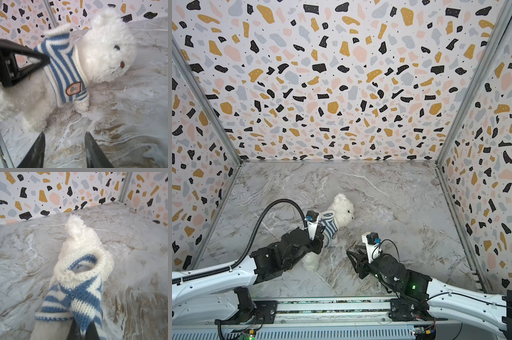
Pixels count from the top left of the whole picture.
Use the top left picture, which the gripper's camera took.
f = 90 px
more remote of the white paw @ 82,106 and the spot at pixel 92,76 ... The white paw @ 82,106
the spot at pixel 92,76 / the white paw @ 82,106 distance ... 9 centimetres
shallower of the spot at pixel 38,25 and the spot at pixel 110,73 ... The spot at pixel 110,73
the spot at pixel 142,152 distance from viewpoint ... 19 centimetres
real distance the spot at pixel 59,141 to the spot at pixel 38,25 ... 77 centimetres
